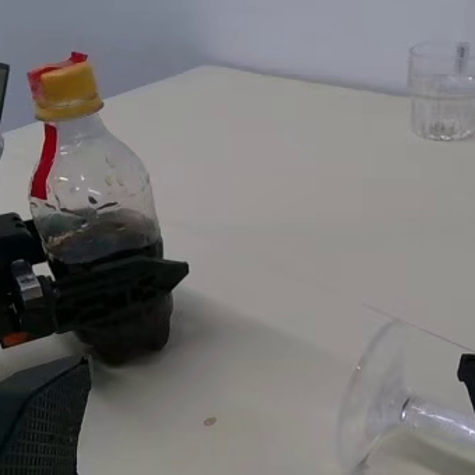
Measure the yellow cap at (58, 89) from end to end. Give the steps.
Physical size ~ 3.0 cm
Opposite edges: (34, 97), (95, 79)
Apparent size = sqrt((95 - 34)**2 + (97 - 79)**2) = 64 px
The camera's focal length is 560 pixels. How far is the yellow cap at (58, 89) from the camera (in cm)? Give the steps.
Distance = focal length * physical size / apparent size = 560 * 3.0 / 64 = 26.2 cm
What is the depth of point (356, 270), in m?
0.376
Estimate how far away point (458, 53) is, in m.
0.549
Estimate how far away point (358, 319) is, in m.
0.336
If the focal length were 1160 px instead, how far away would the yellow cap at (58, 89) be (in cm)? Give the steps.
Distance = focal length * physical size / apparent size = 1160 * 3.0 / 64 = 54.4 cm
